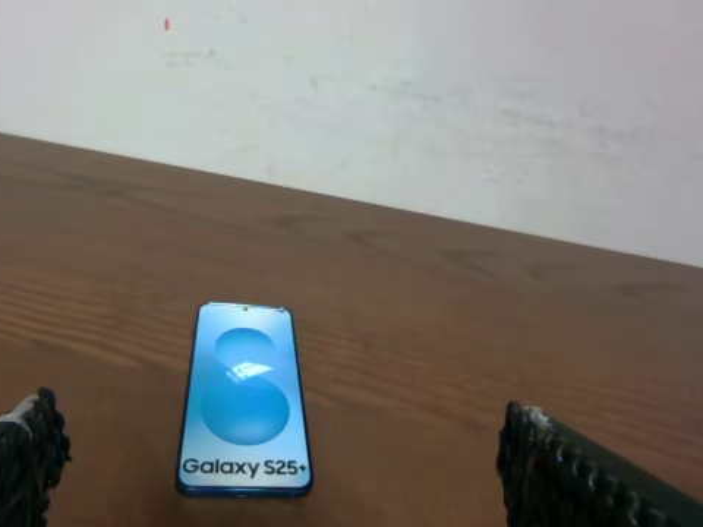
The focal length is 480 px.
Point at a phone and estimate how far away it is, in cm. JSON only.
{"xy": [245, 456], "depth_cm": 26.8}
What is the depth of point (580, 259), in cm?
57.7
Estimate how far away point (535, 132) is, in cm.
55.4
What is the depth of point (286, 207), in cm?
57.4
